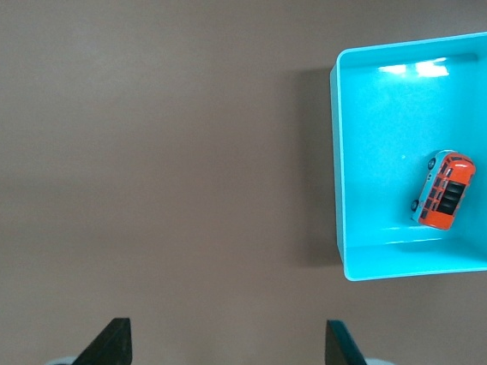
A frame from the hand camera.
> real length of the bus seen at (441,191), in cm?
12.2
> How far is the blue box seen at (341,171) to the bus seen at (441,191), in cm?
17.6
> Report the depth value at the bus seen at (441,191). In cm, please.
50.3
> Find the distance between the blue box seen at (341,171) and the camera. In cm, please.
45.3
